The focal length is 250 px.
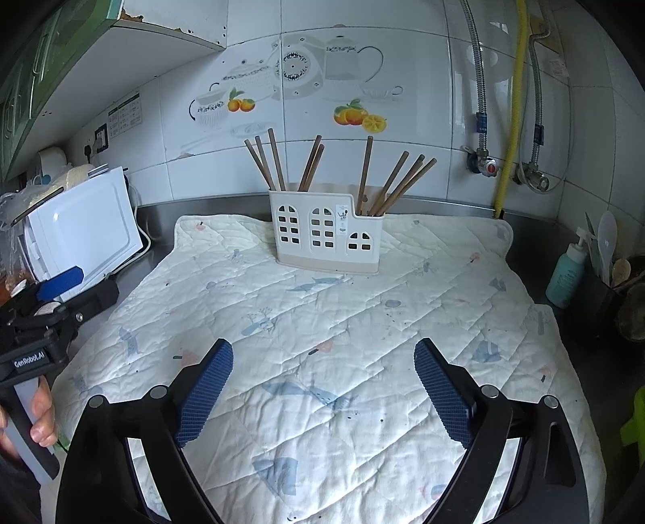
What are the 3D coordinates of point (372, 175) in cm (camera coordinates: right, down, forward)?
(9.9, -19.5, 45.6)

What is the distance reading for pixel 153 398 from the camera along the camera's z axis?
0.063 metres

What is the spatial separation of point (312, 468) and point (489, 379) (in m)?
0.217

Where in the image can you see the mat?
(323, 343)

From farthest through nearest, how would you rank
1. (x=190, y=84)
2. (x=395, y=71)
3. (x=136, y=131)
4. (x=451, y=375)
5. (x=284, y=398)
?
1. (x=136, y=131)
2. (x=190, y=84)
3. (x=395, y=71)
4. (x=284, y=398)
5. (x=451, y=375)

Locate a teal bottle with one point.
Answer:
(569,274)

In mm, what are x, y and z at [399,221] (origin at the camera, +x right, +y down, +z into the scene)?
(150, -102, 460)

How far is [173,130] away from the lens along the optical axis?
1.471 ft

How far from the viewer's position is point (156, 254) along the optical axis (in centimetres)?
57.0

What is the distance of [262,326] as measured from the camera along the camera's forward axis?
1.069 ft

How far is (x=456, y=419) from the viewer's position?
67 mm

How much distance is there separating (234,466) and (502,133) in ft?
2.167

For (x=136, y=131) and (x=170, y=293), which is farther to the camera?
(x=136, y=131)

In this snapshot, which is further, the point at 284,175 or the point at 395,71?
the point at 284,175

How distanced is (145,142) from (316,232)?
21.43 inches

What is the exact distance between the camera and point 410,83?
1.109ft

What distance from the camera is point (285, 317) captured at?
1.119 ft

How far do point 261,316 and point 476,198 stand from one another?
18.60 inches

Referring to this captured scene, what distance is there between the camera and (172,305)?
14.36 inches
